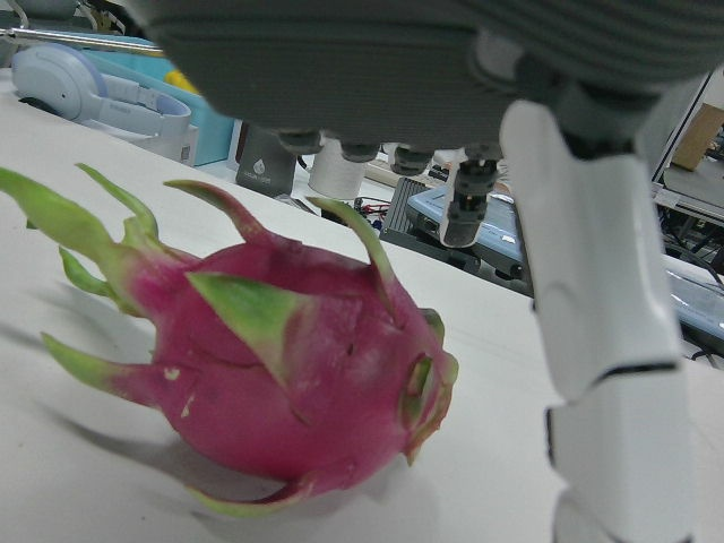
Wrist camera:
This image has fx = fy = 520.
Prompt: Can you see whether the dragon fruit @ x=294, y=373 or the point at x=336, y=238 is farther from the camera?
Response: The point at x=336, y=238

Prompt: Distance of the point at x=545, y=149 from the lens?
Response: Approx. 7.2 cm

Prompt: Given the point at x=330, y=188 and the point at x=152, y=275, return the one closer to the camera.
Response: The point at x=152, y=275

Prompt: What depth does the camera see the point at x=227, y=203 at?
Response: Approx. 22.4 cm

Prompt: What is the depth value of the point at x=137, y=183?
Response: Approx. 45.7 cm

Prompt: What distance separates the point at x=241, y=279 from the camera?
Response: Approx. 16.3 cm

